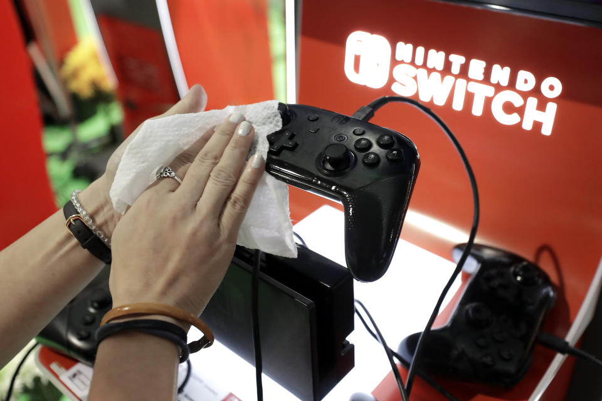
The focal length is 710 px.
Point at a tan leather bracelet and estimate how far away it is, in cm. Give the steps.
Position in the image: (163, 312)
Edges: (106, 312), (211, 329)
Apparent size = √((211 − 106)² + (329 − 312)²) = 106 px
Physical size ≈ 6.4 cm
Distance = focal length × physical size ÷ apparent size = 710 × 6.4 ÷ 106 = 42.9 cm
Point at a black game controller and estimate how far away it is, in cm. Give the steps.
Position in the image: (349, 177)
Edges: (293, 104), (397, 240)
Apparent size = √((397 − 293)² + (240 − 104)²) = 171 px
Physical size ≈ 10.9 cm
Distance = focal length × physical size ÷ apparent size = 710 × 10.9 ÷ 171 = 45.3 cm
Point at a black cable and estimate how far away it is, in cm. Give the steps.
Position in the image: (367, 116)
Edges: (410, 391), (420, 103)
Apparent size = √((420 − 410)² + (391 − 103)²) = 288 px
Physical size ≈ 21.8 cm
Distance = focal length × physical size ÷ apparent size = 710 × 21.8 ÷ 288 = 53.7 cm
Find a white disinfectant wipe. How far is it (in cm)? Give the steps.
Position in the image: (179, 138)
Edges: (135, 136), (287, 204)
Apparent size = √((287 − 135)² + (204 − 136)²) = 167 px
Physical size ≈ 11.2 cm
Distance = focal length × physical size ÷ apparent size = 710 × 11.2 ÷ 167 = 47.6 cm
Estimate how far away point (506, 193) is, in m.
0.608
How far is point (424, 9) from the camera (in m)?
0.572
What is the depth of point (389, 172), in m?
0.445
